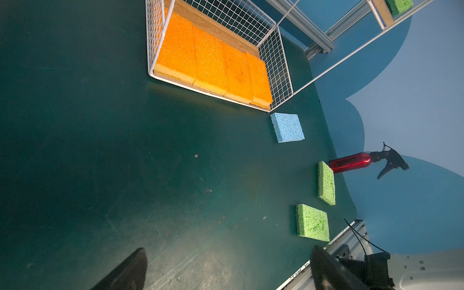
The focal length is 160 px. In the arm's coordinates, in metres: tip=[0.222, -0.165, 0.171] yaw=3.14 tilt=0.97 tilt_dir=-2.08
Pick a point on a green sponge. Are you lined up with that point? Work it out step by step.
Green sponge: pixel (311, 218)
Spot straight below the gripper: (156, 238)
Offset right in the image ~ 0.360 m
Offset up in the image ~ 0.026 m
Image right, in the arm's axes = (cos(yaw), sin(yaw)) = (cos(3.14), sin(3.14)) = (-1.000, 0.002)
Image up, in the arm's axes = (-sin(yaw), cos(yaw)) = (-0.002, -1.000)
Move = offset right * image right + offset up * image up = 0.360 * (-1.000, 0.002) + 0.026 * (-0.002, -1.000) = (-0.360, -0.025) m
Goal = tip + move = (0.222, -0.165) + (-0.360, -0.025) = (-0.138, -0.190) m
Length of the move = sqrt((-0.360)**2 + (-0.025)**2) = 0.361 m
Lined up (within 0.02 m)? 0.361 >= 0.02, so no
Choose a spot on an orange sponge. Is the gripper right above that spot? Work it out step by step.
Orange sponge: pixel (174, 64)
Spot straight below the gripper: (156, 238)
Offset right in the image ~ -0.013 m, ignoring height (the point only appears right of the landing spot because of the viewpoint)
Offset up in the image ~ 0.242 m
Image right, in the arm's axes = (cos(yaw), sin(yaw)) = (cos(3.14), sin(3.14)) = (-1.000, 0.002)
Image up, in the arm's axes = (-sin(yaw), cos(yaw)) = (-0.002, -1.000)
Move = offset right * image right + offset up * image up = -0.013 * (-1.000, 0.002) + 0.242 * (-0.002, -1.000) = (0.013, -0.242) m
Goal = tip + move = (0.222, -0.165) + (0.013, -0.242) = (0.235, -0.407) m
Length of the move = sqrt(0.013**2 + (-0.242)**2) = 0.242 m
Lined up (within 0.02 m)? 0.242 >= 0.02, so no
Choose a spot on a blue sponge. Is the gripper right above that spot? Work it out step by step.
Blue sponge: pixel (286, 122)
Spot straight below the gripper: (156, 238)
Offset right in the image ~ 0.307 m
Offset up in the image ~ 0.264 m
Image right, in the arm's axes = (cos(yaw), sin(yaw)) = (cos(3.14), sin(3.14)) = (-1.000, 0.002)
Image up, in the arm's axes = (-sin(yaw), cos(yaw)) = (-0.002, -1.000)
Move = offset right * image right + offset up * image up = 0.307 * (-1.000, 0.002) + 0.264 * (-0.002, -1.000) = (-0.308, -0.263) m
Goal = tip + move = (0.222, -0.165) + (-0.308, -0.263) = (-0.086, -0.428) m
Length of the move = sqrt((-0.308)**2 + (-0.263)**2) = 0.405 m
Lined up (within 0.02 m)? 0.405 >= 0.02, so no
